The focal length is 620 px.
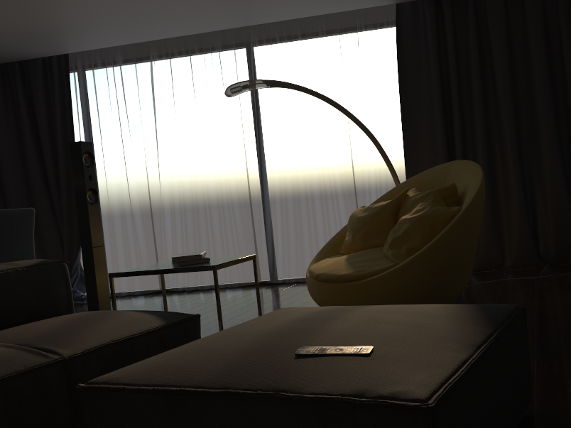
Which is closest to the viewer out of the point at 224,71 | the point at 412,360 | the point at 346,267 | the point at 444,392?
the point at 444,392

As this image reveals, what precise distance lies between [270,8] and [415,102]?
59.9 inches

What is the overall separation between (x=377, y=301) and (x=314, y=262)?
109 centimetres

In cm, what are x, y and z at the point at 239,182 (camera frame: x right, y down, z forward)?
(-46, -32, 652)

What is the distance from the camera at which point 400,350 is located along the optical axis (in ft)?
5.28

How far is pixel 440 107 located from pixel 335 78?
3.95 ft

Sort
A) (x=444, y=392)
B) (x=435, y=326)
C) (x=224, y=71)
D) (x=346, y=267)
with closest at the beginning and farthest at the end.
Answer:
(x=444, y=392)
(x=435, y=326)
(x=346, y=267)
(x=224, y=71)

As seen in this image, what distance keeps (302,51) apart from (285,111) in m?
0.62

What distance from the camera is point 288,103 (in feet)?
20.8

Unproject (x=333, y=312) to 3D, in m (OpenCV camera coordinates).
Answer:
(0.16, 0.33, 2.11)

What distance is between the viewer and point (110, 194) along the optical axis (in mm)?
6917

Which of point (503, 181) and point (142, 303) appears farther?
point (142, 303)

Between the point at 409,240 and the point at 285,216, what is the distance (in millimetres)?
2855

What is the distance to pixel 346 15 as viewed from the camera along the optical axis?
6.12 m

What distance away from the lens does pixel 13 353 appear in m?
2.23

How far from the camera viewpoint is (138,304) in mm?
6250

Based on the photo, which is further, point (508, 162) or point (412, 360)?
point (508, 162)

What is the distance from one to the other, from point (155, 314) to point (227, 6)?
3320 millimetres

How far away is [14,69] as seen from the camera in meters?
6.93

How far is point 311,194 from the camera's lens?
20.6 ft

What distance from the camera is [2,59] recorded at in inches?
258

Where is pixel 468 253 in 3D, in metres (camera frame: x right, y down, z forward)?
(1.05, 0.23, 3.51)

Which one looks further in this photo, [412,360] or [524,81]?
[524,81]
